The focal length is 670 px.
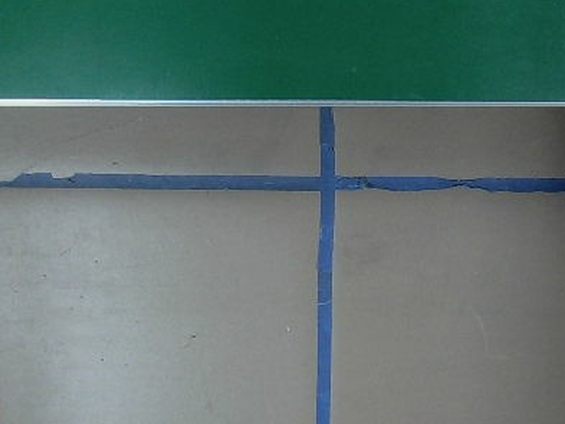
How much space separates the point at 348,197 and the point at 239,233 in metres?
0.08

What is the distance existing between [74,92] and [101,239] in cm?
11.9

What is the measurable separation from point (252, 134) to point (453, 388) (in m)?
0.23

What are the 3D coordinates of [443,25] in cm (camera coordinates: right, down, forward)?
(9.1, -10.6, 38.4)

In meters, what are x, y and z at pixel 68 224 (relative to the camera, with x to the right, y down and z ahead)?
(-0.149, 0.009, 0.474)

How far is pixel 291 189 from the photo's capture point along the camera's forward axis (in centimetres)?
46.6

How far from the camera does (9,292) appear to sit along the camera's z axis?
1.571 feet

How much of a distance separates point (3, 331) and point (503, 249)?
1.179ft

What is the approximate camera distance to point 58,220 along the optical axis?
1.556 ft

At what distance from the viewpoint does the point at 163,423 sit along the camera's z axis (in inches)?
18.94

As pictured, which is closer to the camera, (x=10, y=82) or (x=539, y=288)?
(x=10, y=82)

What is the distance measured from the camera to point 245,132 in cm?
46.5

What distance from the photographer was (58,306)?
478 millimetres

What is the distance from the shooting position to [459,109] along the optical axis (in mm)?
458

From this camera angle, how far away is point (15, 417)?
19.09 inches

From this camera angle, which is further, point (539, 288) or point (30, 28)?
point (539, 288)

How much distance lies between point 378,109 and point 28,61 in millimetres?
221

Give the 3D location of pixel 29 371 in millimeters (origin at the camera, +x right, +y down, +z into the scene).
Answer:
(-182, 115, 482)

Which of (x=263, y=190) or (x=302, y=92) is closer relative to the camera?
(x=302, y=92)

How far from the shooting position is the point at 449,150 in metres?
0.46

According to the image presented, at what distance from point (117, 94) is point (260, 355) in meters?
0.20
